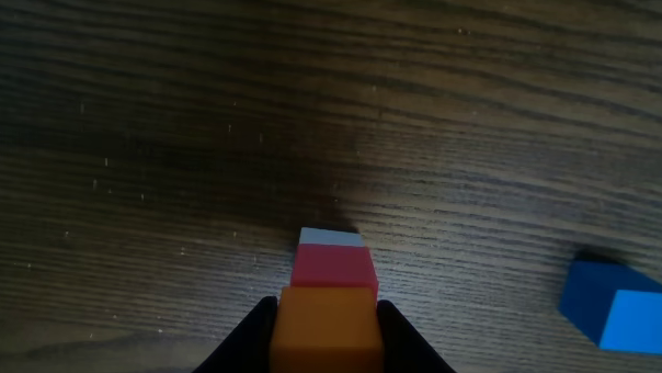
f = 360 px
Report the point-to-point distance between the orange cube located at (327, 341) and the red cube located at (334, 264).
0.035 metres

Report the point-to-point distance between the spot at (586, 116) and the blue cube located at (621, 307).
0.075 metres

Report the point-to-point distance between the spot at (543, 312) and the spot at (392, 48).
0.137 metres

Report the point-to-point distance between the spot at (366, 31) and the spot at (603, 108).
0.101 metres

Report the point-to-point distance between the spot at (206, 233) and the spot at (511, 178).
0.133 metres

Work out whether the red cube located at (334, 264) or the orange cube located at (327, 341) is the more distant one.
the red cube

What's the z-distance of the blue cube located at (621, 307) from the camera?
0.136 metres

